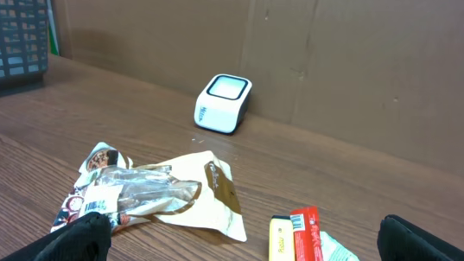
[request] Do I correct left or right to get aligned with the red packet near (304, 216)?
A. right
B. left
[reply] A
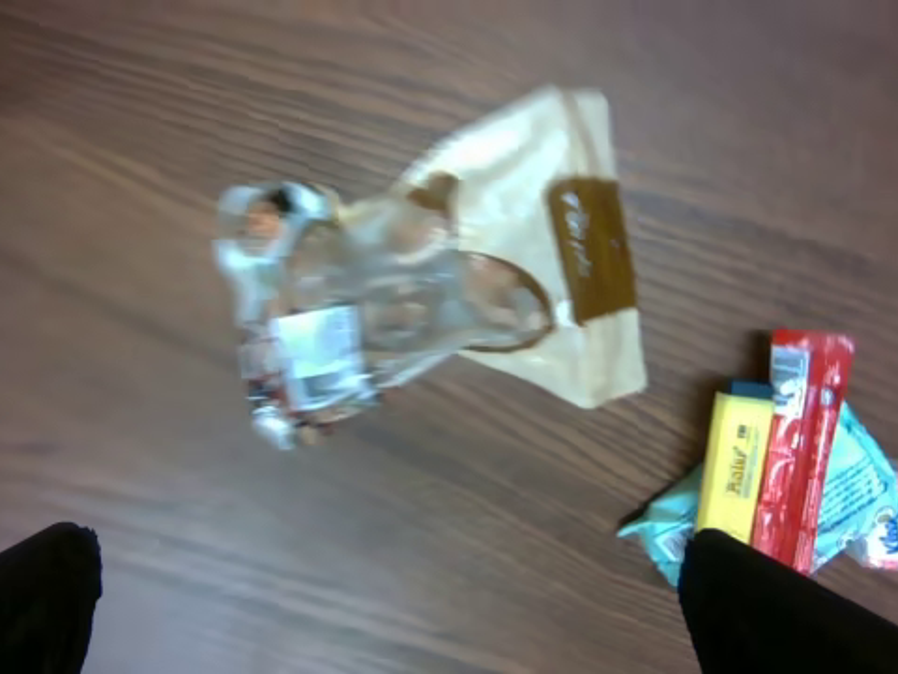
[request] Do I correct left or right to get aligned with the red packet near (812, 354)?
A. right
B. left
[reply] A
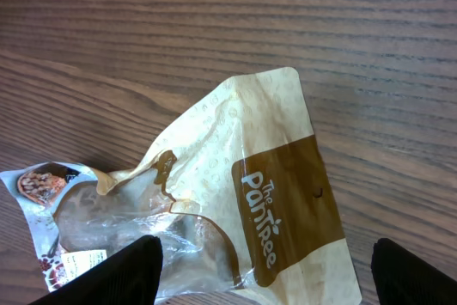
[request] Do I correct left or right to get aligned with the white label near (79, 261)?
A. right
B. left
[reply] B
